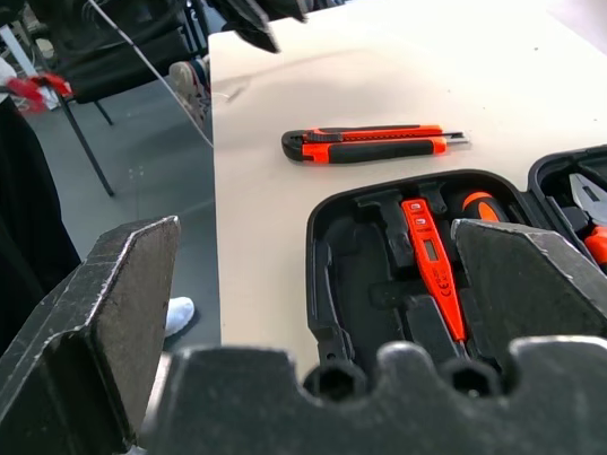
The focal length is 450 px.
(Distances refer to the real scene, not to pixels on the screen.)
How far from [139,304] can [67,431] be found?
0.021m

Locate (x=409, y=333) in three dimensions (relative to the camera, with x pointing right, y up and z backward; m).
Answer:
(0.056, -0.056, -0.237)

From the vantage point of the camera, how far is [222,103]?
0.454m

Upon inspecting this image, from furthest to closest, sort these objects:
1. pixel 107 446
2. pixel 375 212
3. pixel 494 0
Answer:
pixel 494 0 > pixel 375 212 > pixel 107 446

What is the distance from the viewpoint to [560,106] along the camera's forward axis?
1.095ft

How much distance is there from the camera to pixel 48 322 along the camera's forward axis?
0.194 feet

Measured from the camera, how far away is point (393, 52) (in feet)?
1.454

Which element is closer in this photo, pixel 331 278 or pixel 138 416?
pixel 138 416

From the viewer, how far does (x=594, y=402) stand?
4.8cm

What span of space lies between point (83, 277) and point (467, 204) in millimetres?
256

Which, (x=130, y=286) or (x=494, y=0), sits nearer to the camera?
(x=130, y=286)

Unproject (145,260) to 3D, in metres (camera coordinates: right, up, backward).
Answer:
(-0.028, -0.006, -0.077)

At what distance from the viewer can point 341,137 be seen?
0.353m

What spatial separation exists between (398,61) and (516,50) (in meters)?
0.104

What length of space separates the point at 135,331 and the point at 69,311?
13 millimetres

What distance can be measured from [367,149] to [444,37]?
192mm

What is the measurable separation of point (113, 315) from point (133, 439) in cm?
2.1

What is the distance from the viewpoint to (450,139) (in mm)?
339

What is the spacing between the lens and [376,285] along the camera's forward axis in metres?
0.272

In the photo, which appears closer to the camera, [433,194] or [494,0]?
[433,194]

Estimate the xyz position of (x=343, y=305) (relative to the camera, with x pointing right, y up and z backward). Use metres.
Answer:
(0.023, -0.046, -0.265)

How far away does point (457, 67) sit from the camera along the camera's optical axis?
40.6 centimetres

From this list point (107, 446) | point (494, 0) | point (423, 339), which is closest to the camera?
point (107, 446)
